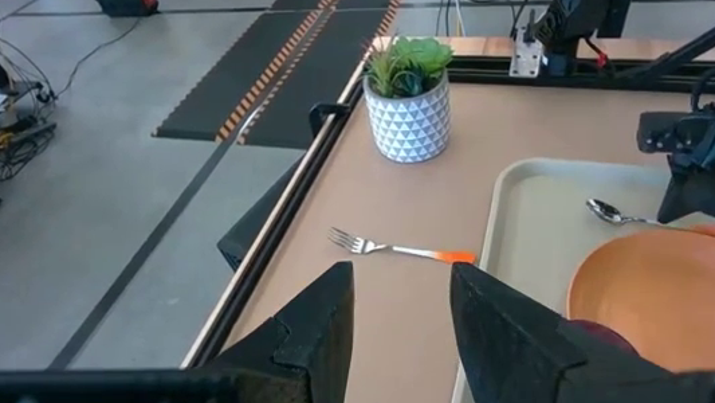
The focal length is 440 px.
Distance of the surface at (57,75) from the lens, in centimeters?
347.6

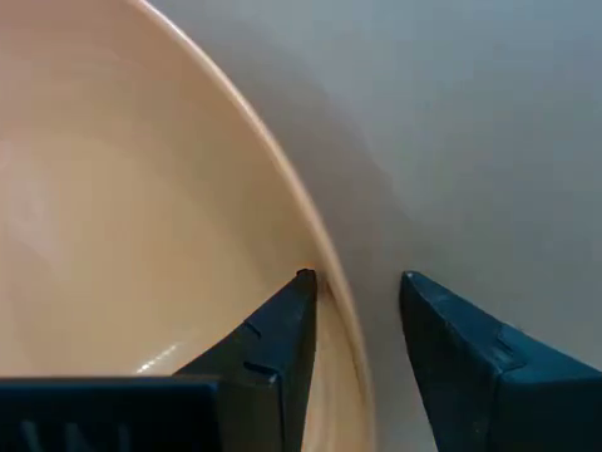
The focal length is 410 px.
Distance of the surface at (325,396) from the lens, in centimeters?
11.9

